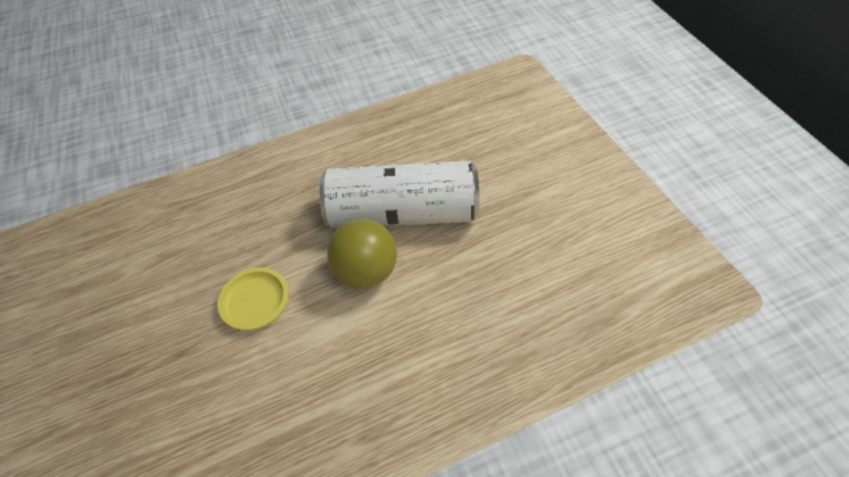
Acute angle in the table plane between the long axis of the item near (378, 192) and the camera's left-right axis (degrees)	2
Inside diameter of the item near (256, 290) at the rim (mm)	50
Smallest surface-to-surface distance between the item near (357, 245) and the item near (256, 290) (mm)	41
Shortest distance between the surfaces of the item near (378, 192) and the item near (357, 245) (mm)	6
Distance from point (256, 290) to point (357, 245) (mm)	107
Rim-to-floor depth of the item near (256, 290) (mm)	7
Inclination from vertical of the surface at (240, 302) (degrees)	90
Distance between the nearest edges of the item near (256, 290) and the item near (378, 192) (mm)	57
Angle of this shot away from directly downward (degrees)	36
